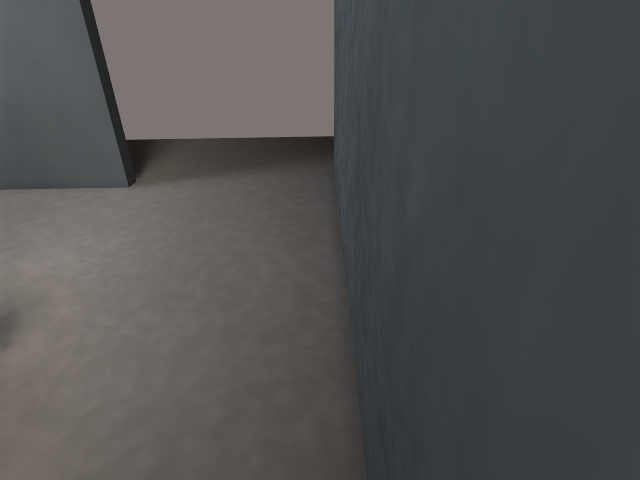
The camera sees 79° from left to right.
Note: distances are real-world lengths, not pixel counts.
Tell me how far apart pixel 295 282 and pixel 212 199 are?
0.710m

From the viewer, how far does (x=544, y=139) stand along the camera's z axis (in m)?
0.107

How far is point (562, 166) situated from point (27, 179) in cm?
210.9

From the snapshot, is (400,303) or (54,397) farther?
(54,397)

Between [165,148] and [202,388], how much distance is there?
1.905 meters

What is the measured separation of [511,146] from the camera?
0.411 ft

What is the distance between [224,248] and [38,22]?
112.0 cm

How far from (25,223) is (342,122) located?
120.8 cm

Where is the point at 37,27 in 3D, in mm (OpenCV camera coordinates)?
(-1041, -783, 1422)

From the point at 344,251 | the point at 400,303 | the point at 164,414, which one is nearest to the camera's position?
the point at 400,303

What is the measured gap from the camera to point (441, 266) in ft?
0.660

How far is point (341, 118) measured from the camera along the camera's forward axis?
1.144 meters

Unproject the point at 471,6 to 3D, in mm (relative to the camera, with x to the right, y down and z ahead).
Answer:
(61, -95, 156)

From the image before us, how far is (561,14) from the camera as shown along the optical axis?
3.87 inches

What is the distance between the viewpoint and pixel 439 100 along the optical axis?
20.0 cm

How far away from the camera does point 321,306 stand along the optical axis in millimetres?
950

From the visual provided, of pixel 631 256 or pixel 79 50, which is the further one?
pixel 79 50

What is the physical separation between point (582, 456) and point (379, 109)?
0.364 meters

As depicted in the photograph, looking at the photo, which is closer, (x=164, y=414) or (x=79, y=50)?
(x=164, y=414)

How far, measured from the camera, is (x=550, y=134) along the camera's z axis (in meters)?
0.104

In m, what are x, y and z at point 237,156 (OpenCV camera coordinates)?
(-0.455, -0.460, 2.126)

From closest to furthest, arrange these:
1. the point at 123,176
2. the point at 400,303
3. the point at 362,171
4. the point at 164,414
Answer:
the point at 400,303 < the point at 362,171 < the point at 164,414 < the point at 123,176

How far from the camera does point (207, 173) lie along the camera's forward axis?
1874 millimetres
